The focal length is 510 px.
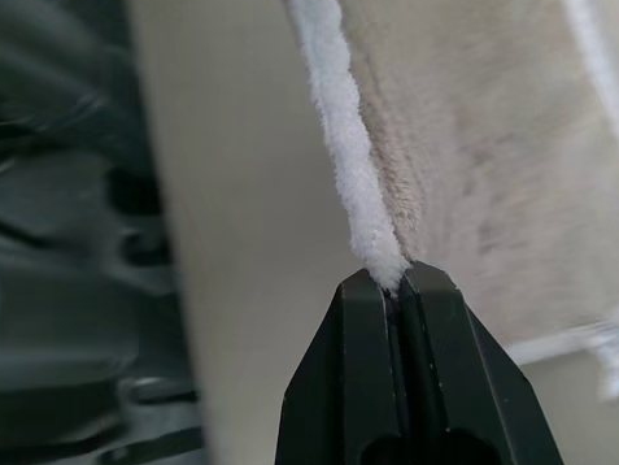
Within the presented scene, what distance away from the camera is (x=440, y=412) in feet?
0.19

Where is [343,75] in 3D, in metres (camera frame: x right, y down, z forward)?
(0.006, -0.029, 0.095)

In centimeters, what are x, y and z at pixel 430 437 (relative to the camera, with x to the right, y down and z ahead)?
(1.5, 2.5, 6.0)

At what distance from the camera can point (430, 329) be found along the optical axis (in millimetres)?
68

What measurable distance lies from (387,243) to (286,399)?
0.03m

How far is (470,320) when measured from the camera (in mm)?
70

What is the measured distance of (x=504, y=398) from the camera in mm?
61

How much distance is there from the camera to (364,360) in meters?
0.07

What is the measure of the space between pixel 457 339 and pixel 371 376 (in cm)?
1.3

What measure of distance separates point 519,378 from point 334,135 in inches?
2.02

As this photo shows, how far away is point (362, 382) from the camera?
0.205 ft

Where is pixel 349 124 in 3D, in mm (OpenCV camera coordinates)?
(7, -19, 92)

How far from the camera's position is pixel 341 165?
0.09 metres

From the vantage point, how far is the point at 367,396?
6.1 cm

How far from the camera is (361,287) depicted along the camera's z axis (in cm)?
8.0
